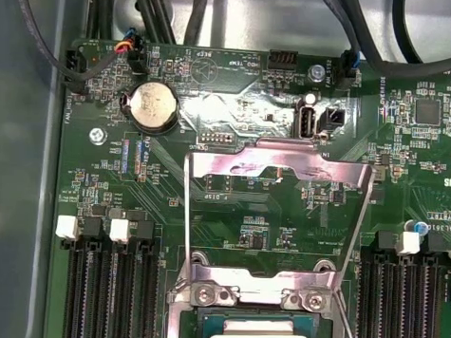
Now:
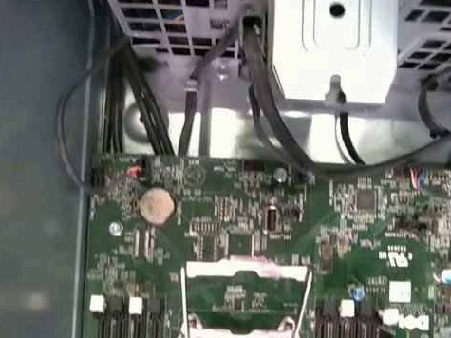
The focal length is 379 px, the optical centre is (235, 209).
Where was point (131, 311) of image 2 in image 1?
[113, 238]
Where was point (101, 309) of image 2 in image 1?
[71, 235]
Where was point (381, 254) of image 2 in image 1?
[447, 182]
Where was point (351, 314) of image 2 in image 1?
[416, 251]
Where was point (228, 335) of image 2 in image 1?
[245, 277]
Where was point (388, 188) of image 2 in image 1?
out of view
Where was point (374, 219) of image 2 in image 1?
[438, 136]
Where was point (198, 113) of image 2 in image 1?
[210, 4]
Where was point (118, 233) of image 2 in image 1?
[101, 142]
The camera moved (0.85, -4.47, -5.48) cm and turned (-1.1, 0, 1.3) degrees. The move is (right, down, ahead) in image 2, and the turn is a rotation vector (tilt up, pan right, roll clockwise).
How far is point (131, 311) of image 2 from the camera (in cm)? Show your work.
Match in image 1: (113, 238)
Lens distortion: small
Corrected for the turn = (113, 238) rotated by (1.1, 0, -1.3) degrees = (114, 233)
Disparity in y = 233 - 311 = -78 px
Pixels from centre = 233 - 209 = 24 px
Depth = (focal length * move down - pixels from centre * move ahead) / disparity = (379 * (-4.47) - 24 * (-5.48)) / (-78) = (-1694.13 - (-131.52)) / (-78) = -1562.61 / (-78) = 20.0 cm
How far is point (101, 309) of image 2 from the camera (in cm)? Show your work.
Match in image 1: (71, 235)
Lens distortion: small
Corrected for the turn = (71, 235) rotated by (1.1, 0, -1.3) degrees = (72, 231)
Disparity in y = 231 - 309 = -78 px
Pixels from centre = 231 - 209 = 22 px
Depth = (focal length * move down - pixels from centre * move ahead) / disparity = (379 * (-4.47) - 22 * (-5.48)) / (-78) = (-1694.13 - (-120.56)) / (-78) = -1573.57 / (-78) = 20.2 cm
